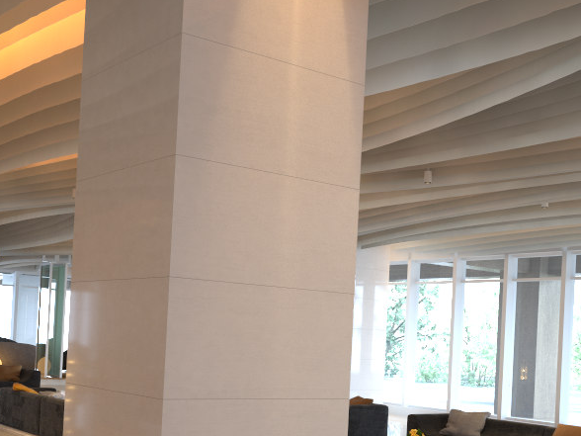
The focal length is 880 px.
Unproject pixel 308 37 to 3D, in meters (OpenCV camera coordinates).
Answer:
(0.11, -1.02, 5.15)

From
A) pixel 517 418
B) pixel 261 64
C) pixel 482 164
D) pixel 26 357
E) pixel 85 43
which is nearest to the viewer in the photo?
pixel 261 64

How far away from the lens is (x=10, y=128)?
10177mm

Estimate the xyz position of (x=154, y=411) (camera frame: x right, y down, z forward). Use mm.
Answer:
(-701, 993, 4442)

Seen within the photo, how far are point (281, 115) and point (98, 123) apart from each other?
1162mm

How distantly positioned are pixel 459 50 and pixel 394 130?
221 centimetres

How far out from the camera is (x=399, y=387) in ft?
64.7

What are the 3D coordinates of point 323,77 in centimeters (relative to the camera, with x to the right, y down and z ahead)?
(19, -80, 519)

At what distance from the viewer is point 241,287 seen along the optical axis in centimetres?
473

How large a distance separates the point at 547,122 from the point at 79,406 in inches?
196

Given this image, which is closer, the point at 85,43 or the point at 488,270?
the point at 85,43

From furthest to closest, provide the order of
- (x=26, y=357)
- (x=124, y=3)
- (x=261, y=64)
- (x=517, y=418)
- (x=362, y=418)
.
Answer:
(x=26, y=357) → (x=517, y=418) → (x=362, y=418) → (x=124, y=3) → (x=261, y=64)

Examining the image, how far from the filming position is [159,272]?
456 cm

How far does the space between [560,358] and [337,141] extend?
12274 millimetres

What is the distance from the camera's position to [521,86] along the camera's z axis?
670 centimetres

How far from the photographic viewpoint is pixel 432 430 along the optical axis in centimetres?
1234

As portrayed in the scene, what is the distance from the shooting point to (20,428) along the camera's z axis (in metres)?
13.0

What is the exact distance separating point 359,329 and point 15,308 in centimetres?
1708

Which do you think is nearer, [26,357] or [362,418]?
[362,418]

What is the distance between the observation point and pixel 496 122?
8.42 meters

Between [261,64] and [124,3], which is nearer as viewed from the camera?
[261,64]

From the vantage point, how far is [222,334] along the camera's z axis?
4.63 metres

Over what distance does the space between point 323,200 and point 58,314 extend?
20.8m
